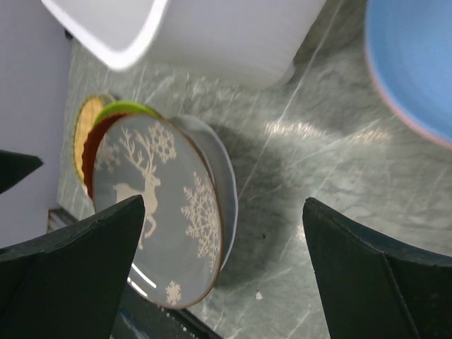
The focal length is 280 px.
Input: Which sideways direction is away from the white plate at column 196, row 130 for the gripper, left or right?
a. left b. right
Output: b
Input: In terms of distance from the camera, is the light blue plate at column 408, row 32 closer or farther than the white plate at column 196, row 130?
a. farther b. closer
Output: b
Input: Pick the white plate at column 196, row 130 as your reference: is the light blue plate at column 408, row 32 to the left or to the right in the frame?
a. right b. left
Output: a
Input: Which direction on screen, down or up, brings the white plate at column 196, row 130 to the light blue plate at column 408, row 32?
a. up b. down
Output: a
